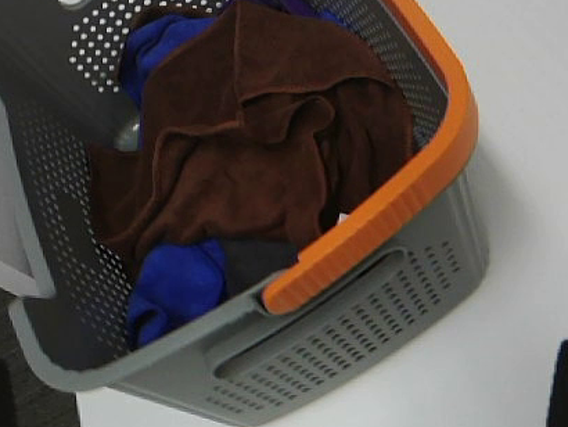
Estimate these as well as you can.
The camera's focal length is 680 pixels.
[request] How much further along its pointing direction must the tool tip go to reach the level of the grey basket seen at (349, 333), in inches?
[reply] In the gripper's forward direction, the gap from the tips to the grey basket seen at (349, 333) measures 10 in.
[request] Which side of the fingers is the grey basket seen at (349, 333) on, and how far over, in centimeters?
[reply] The left/right gap between the gripper fingers and the grey basket seen at (349, 333) measures 5 cm right.
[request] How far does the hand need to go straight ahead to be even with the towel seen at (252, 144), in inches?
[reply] The along-axis distance from the fingertips to the towel seen at (252, 144) works out to 15 in.
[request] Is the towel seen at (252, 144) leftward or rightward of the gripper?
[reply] Relative to the end effector, the towel seen at (252, 144) falls on the left.
